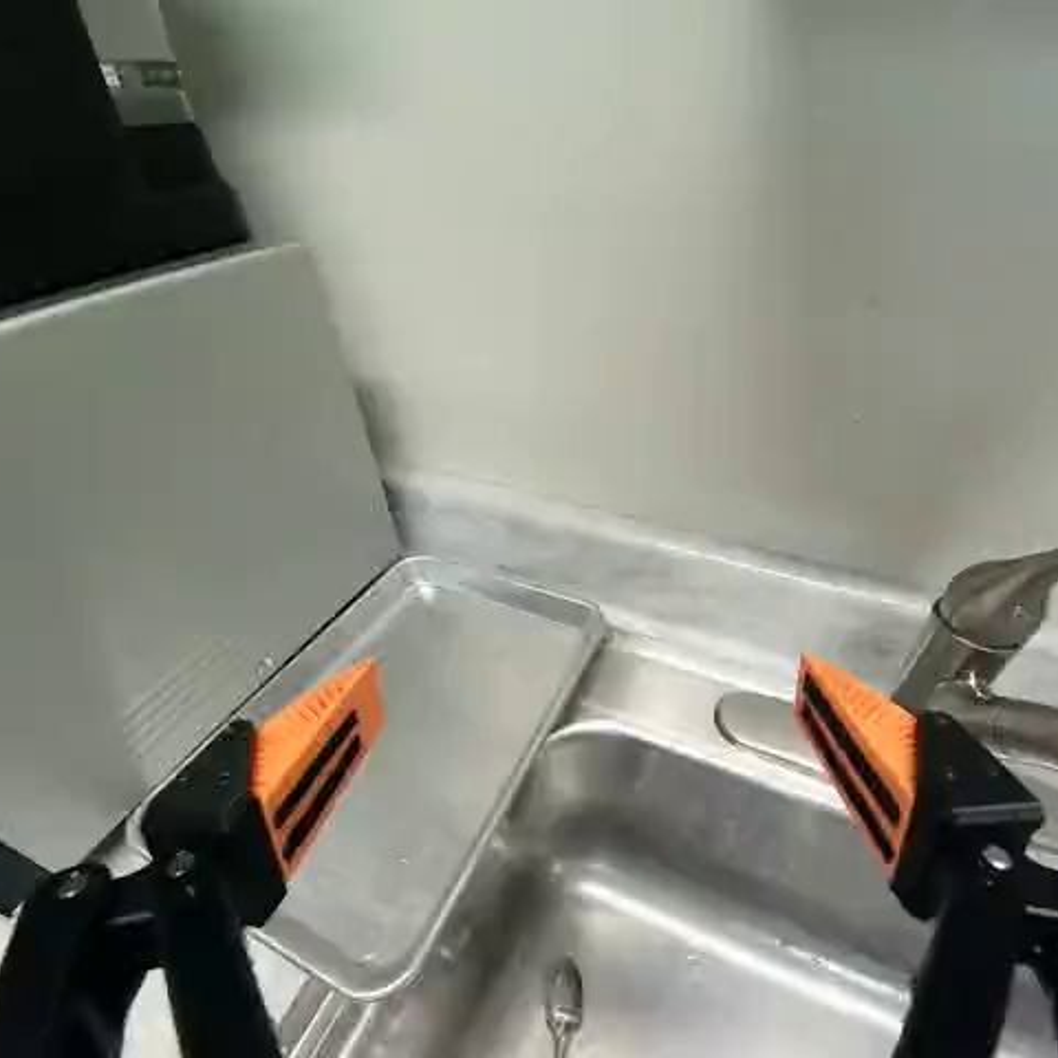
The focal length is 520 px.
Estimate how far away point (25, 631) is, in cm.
26.4
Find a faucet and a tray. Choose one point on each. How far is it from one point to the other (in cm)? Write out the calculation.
Faucet: pixel (964, 622), depth ≈ 28.8 cm
Tray: pixel (483, 655), depth ≈ 47.7 cm
Gap in the image plane ≈ 30.8 cm
Depth gap = 47.7 − 28.8 = 18.9 cm
Distance = √(gap in the image plane² + depth gap²) = √(30.8² + 18.9²) = 36.1 cm
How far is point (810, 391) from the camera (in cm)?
36.0
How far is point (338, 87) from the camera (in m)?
0.357
